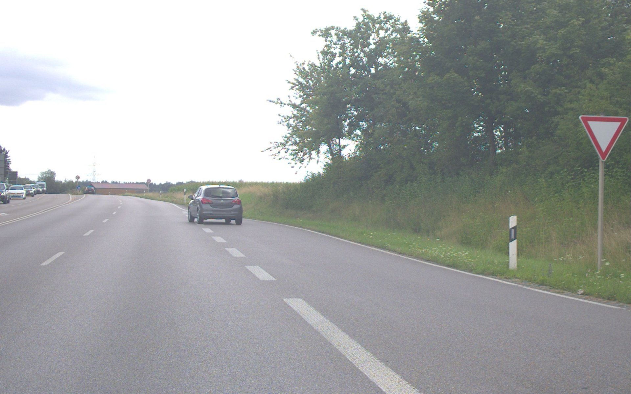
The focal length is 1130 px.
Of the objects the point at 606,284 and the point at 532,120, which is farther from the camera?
the point at 532,120

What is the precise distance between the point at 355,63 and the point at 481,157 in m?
12.2

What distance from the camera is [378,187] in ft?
172

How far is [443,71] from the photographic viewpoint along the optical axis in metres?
43.3

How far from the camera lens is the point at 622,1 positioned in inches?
1521

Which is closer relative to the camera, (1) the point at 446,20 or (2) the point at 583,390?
(2) the point at 583,390

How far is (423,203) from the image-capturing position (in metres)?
44.4

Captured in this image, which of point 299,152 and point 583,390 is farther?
point 299,152

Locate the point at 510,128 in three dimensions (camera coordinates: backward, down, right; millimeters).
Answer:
(-42847, -2450, 7495)

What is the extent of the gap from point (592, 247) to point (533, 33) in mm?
17421

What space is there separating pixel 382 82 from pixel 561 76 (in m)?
13.6

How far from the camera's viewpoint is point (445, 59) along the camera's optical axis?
4149cm

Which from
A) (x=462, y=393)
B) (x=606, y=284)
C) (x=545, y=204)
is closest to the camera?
(x=462, y=393)

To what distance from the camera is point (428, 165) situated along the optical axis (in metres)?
48.4

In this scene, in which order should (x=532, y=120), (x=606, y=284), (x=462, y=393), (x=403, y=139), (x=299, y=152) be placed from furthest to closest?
(x=299, y=152), (x=403, y=139), (x=532, y=120), (x=606, y=284), (x=462, y=393)

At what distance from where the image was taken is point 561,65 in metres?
39.3

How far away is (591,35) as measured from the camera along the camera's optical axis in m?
38.4

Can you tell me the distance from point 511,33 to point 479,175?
18.3ft

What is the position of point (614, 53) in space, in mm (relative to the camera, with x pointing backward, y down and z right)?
(-38841, -4803, 10393)

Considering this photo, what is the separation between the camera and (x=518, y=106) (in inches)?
1609

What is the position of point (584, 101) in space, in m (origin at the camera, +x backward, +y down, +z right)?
(-36.84, -2.99, 8.87)

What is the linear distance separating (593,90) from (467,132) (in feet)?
32.1

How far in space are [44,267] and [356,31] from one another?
117ft
